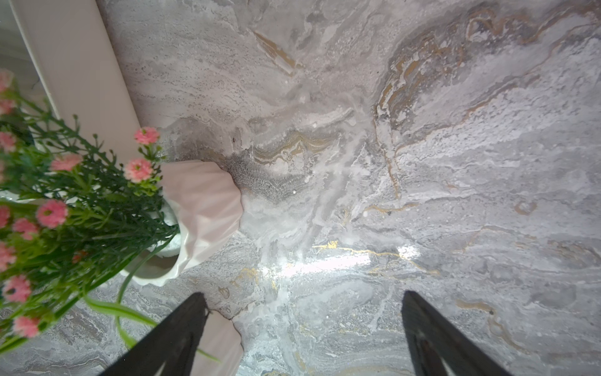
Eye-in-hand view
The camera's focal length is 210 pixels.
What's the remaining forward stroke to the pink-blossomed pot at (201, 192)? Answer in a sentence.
The gripper's remaining advance to be level with the pink-blossomed pot at (201, 192) is 87 millimeters.

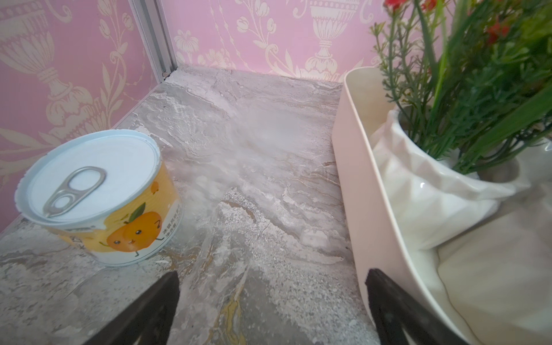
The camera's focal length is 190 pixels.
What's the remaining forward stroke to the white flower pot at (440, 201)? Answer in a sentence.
The gripper's remaining advance to be level with the white flower pot at (440, 201) is 34 millimeters.

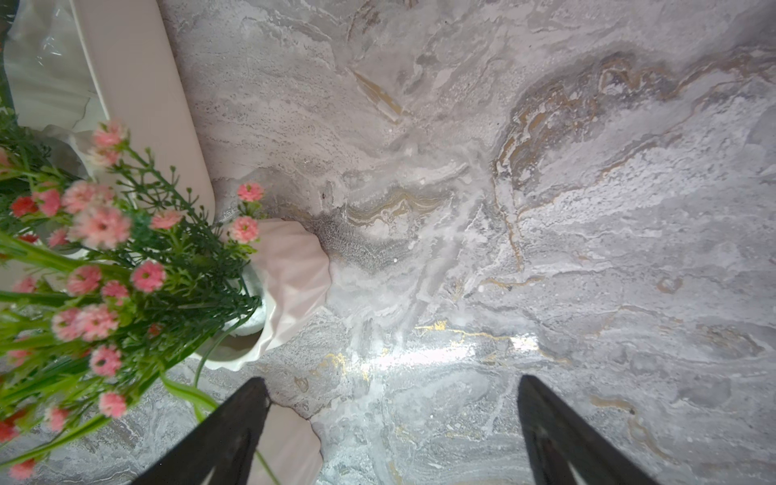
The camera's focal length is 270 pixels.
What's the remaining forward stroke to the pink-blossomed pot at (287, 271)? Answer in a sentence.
The gripper's remaining advance to be level with the pink-blossomed pot at (287, 271) is 87 millimeters.

